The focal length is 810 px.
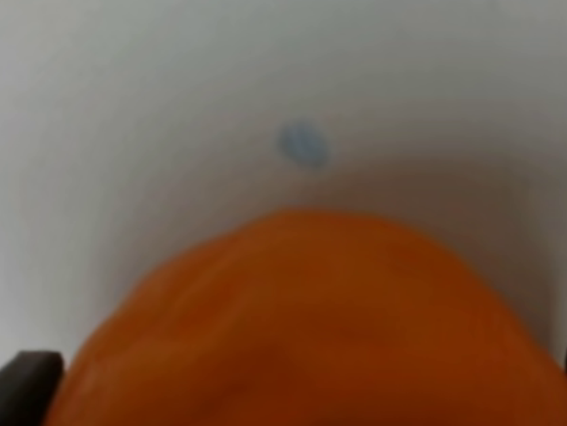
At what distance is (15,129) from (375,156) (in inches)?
2.32

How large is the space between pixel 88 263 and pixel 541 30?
0.08 m

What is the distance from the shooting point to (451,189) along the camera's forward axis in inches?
5.25

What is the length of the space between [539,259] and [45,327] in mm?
86

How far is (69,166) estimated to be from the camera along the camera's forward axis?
136mm

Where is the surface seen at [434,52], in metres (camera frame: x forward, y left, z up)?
(0.126, -0.023, 0.025)

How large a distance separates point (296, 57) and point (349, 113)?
12 mm

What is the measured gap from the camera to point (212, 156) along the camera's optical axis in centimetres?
13.4

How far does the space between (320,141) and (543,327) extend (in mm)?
50

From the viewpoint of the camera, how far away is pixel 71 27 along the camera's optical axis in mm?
128

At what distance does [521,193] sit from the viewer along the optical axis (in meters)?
0.13

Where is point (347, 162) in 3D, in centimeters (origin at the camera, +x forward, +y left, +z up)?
(13.3, -1.1, 0.8)

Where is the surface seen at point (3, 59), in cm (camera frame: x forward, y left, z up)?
(13.0, 4.5, 2.5)

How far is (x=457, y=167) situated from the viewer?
132 millimetres

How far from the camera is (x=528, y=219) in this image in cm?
13.4

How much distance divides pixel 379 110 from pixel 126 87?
0.04m

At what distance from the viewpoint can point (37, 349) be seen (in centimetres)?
14.9

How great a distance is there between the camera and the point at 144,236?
0.14m
